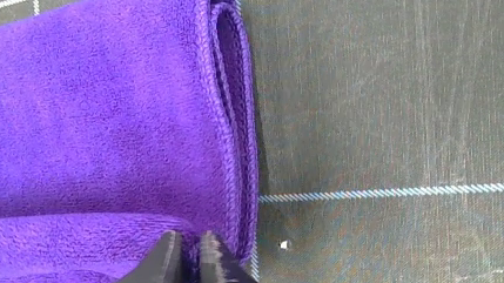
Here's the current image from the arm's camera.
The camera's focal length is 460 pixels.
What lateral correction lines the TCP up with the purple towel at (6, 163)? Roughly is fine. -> Left: 4 inches.
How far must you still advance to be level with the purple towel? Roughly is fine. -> 3 inches.
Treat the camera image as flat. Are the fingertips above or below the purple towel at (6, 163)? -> Below.
